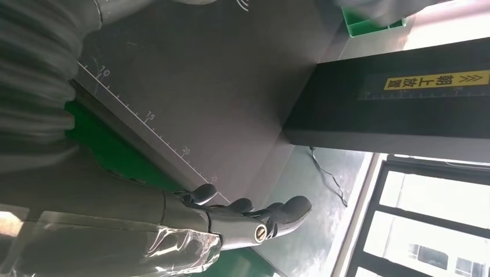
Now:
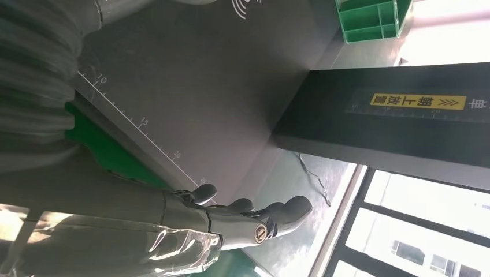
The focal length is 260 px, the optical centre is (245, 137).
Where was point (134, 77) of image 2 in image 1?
[138, 69]
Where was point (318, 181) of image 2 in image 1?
[332, 180]
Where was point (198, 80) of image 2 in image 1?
[204, 73]
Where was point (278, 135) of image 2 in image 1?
[289, 129]
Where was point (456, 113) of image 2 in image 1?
[481, 88]
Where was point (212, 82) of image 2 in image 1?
[218, 75]
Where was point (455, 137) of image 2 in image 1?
[483, 113]
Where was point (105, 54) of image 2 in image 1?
[107, 45]
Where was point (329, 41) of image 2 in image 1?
[333, 35]
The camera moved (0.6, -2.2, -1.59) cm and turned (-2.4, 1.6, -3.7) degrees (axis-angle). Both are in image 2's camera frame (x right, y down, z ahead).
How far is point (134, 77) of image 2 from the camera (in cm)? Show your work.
In image 1: (138, 69)
Lens distortion: small
Without the rotation = (138, 69) rotated by (2.4, -1.6, 3.7) degrees = (133, 49)
Disparity in y = 49 - 77 = -28 px
Pixels from centre = 49 - 137 = -88 px
Depth = (focal length · move down - pixels from centre · move ahead) / disparity = (260 · (-2.2) - (-88) · (-1.59)) / (-28) = (-572 - 139.92) / (-28) = -711.92 / (-28) = 25.4 cm
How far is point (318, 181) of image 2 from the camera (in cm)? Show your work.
In image 1: (332, 180)
Lens distortion: small
Without the rotation = (332, 180) rotated by (2.4, -1.6, 3.7) degrees = (321, 174)
Disparity in y = 174 - 181 = -7 px, too small to triangulate
Depth by eye ≈ 71.9 cm
